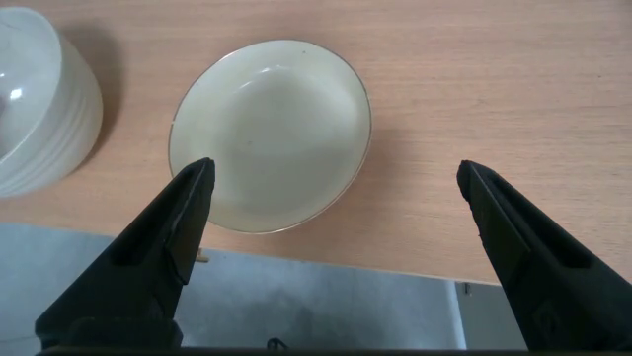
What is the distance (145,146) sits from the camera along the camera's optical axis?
0.26 metres

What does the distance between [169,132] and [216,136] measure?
4.3 cm

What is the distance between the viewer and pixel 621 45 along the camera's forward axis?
0.23 m

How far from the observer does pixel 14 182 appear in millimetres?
206

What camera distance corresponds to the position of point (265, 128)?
0.25 metres

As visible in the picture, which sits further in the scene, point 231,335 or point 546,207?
point 231,335

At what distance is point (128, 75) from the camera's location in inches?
11.62

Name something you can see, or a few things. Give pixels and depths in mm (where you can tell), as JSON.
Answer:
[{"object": "dish", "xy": [271, 133], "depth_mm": 247}, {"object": "deep bowl", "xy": [39, 99]}]

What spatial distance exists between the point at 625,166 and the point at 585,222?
48mm

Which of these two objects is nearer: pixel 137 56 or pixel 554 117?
pixel 554 117

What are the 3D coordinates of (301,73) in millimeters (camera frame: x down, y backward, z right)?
(-84, -261, -10)

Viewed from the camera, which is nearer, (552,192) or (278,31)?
(552,192)

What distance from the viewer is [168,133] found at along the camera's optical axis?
262 mm

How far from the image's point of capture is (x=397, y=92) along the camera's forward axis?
0.24 metres

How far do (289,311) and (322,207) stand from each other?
802mm

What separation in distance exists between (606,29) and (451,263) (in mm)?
214

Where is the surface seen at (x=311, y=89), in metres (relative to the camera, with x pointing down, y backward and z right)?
(-0.070, -0.257, -0.002)

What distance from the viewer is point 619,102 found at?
0.706 ft
